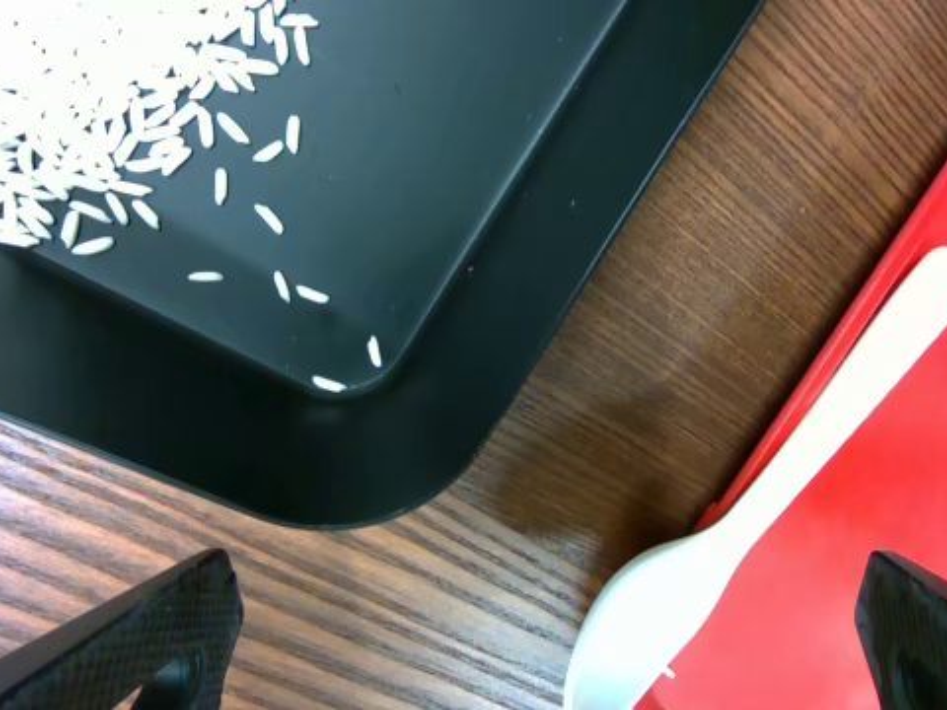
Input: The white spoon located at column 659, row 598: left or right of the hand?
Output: right
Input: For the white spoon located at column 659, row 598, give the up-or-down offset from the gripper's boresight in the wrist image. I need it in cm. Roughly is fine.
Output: down: 4
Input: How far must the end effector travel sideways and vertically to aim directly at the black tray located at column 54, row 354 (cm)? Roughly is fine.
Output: left: 8, up: 3
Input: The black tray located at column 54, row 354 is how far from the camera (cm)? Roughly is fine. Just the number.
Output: 10
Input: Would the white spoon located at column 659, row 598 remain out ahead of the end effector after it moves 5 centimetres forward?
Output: No
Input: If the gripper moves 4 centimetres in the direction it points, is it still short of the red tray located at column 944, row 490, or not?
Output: Yes
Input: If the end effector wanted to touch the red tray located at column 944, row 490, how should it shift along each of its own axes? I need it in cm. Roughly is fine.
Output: right: 13, down: 6, forward: 10
